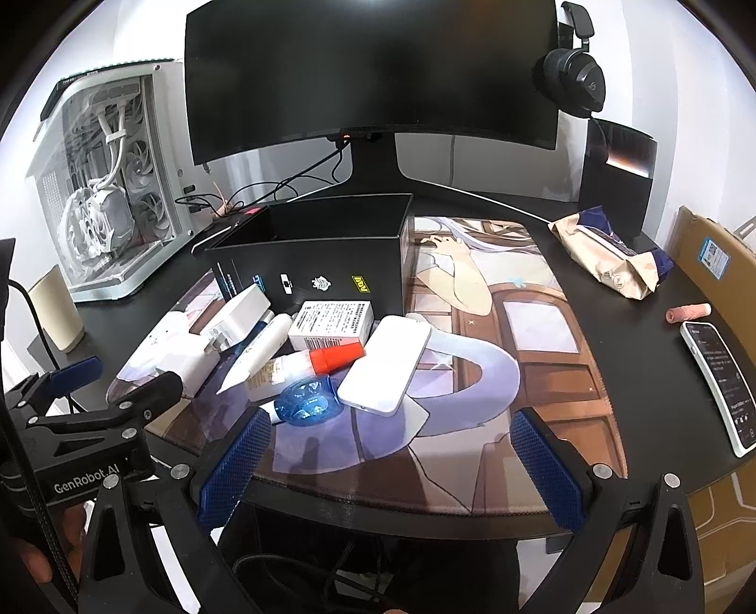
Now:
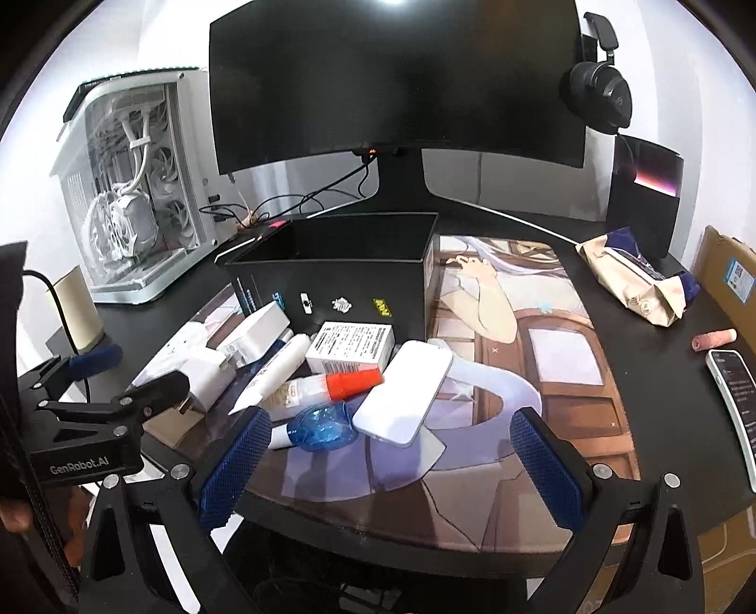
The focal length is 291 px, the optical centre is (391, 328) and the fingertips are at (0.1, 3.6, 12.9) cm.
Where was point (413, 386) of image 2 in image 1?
[394, 357]
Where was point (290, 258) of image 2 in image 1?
[269, 240]
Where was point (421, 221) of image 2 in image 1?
[396, 200]
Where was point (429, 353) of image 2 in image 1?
[408, 326]
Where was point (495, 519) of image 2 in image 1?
[483, 482]
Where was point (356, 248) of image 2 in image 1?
[333, 230]
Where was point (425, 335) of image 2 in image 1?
[403, 310]
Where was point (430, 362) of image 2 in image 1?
[409, 334]
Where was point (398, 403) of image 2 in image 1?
[380, 374]
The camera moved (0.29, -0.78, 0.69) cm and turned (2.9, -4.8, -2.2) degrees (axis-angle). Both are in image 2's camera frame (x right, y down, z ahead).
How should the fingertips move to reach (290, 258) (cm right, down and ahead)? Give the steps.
In image 1: (269, 240)
Lens distortion: too large to triangulate
Depth by eye: about 32.2 cm
Right of the camera: about -11.9 cm
Down from the camera: about -8.4 cm
Offset = (right, down, depth) - fingertips = (-11.9, -8.4, 32.2) - (0.1, 3.6, 12.9) = (-12.0, -12.0, 19.3) cm
Between the fingers? no
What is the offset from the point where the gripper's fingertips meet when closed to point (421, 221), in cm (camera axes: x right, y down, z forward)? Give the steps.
In image 1: (396, 200)
Lens distortion: small
With the camera's turn undone = (396, 200) rotated by (-2.9, 4.8, 2.2) degrees = (425, 217)
Parallax in x = 425 - 421 = 4 px, too small to triangulate
Depth by eye: about 28.3 cm
Right of the camera: about 3.1 cm
Down from the camera: about -11.0 cm
Offset = (right, down, depth) - fingertips = (3.1, -11.0, 28.3) - (0.1, 3.6, 12.9) = (3.0, -14.6, 15.4) cm
Between the fingers? no
